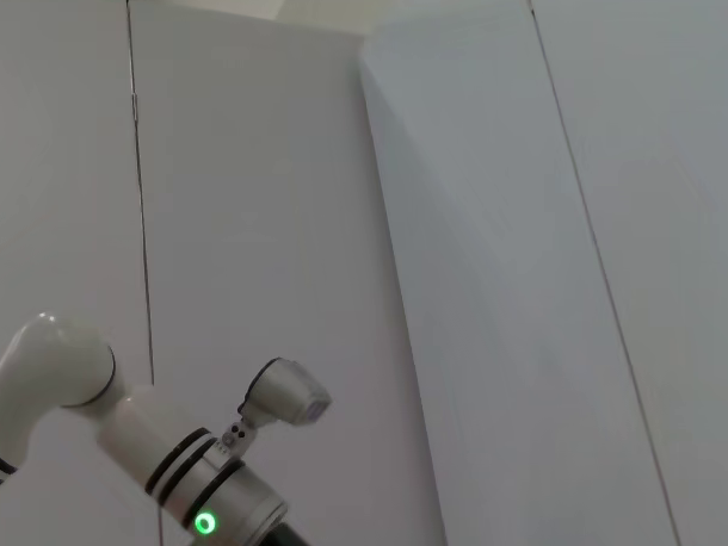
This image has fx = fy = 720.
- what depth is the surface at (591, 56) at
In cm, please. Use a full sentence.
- The estimated depth of the surface at (591, 56) from the camera is 70.4 centimeters.
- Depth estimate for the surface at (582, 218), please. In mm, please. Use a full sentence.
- The distance from the camera to the surface at (582, 218) is 727 millimeters.
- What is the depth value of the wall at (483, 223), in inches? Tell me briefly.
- The wall at (483, 223) sits 34.8 inches from the camera.
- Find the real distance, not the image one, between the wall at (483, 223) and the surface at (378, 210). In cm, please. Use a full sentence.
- The vector from the wall at (483, 223) to the surface at (378, 210) has a length of 27.8 centimeters.
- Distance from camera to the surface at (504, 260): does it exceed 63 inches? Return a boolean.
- false
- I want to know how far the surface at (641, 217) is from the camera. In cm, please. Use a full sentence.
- Looking through the camera, the surface at (641, 217) is about 65.7 centimeters away.
